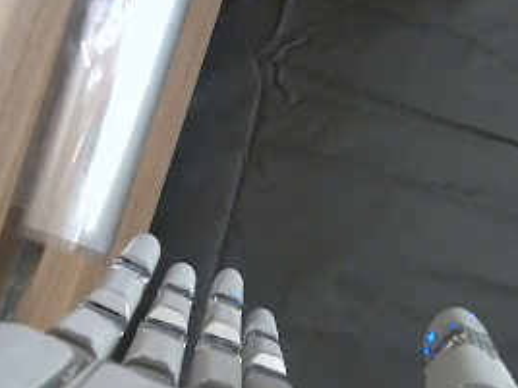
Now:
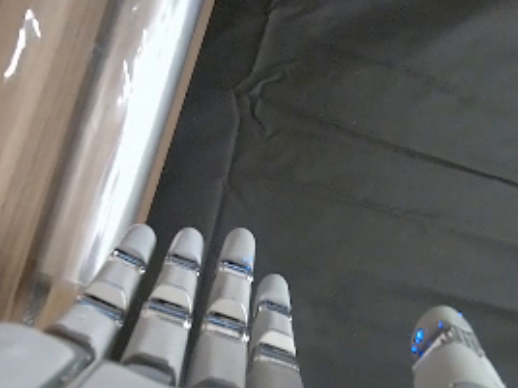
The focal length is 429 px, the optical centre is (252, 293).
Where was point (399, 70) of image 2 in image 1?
[437, 31]
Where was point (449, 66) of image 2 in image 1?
[493, 27]
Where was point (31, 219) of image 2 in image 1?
[13, 160]
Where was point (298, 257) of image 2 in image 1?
[324, 235]
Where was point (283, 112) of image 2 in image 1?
[308, 79]
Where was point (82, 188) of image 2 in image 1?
[72, 125]
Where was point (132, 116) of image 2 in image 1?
[132, 42]
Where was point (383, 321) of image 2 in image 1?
[416, 306]
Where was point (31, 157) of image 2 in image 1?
[8, 80]
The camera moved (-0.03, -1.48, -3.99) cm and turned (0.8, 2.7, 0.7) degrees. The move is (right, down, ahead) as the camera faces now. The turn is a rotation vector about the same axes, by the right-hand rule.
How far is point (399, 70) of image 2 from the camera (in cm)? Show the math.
Match in image 1: (437, 31)
Lens distortion: small, but non-square pixels can throw off triangulation
Depth by eye ≈ 61.6 cm
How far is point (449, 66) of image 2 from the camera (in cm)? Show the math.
Match in image 1: (493, 27)
Lens distortion: small, but non-square pixels can throw off triangulation
Depth by eye ≈ 62.4 cm
